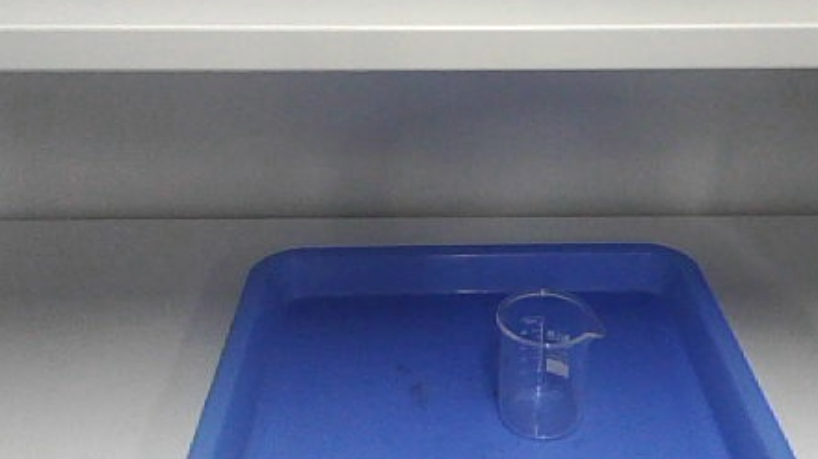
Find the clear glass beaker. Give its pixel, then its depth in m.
(538, 385), 0.586 m
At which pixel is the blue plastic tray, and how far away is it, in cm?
(344, 387), 59.7 cm
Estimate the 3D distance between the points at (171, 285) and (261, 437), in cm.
20.7
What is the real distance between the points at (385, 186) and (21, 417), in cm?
34.7
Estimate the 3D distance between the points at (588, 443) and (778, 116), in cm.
37.7
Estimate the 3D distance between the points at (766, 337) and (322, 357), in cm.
31.5
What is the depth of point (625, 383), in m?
0.60
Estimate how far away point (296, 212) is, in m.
0.81
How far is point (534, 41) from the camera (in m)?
0.38
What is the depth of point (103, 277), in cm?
72.4
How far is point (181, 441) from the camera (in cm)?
55.8
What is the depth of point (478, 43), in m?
0.38
